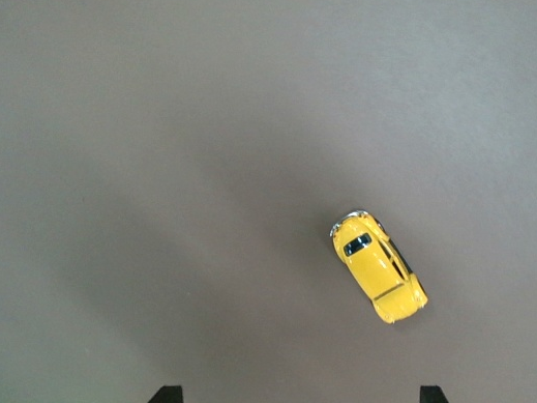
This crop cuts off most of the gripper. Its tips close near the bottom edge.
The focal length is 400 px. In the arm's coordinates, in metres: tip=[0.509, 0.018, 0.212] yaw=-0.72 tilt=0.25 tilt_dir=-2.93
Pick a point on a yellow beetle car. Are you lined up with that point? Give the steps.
Yellow beetle car: at (377, 264)
Where the gripper would land: (349, 250)
Offset right in the image ≈ 0.023 m
Offset up in the image ≈ -0.010 m
Image right, in the arm's axes = (cos(yaw), sin(yaw)) = (cos(-0.72), sin(-0.72)) = (0.752, -0.659)
Image up, in the arm's axes = (-sin(yaw), cos(yaw)) = (0.659, 0.752)
Move = offset right × image right + offset up × image up = 0.023 × (0.752, -0.659) + (-0.010) × (0.659, 0.752) = (0.011, -0.023) m
Goal = tip + move = (0.509, 0.018) + (0.011, -0.023) = (0.520, -0.005) m
Length of the move = √(0.011² + (-0.023)²) = 0.025 m
Lined up (within 0.02 m)? 0.025 ≥ 0.02, so no
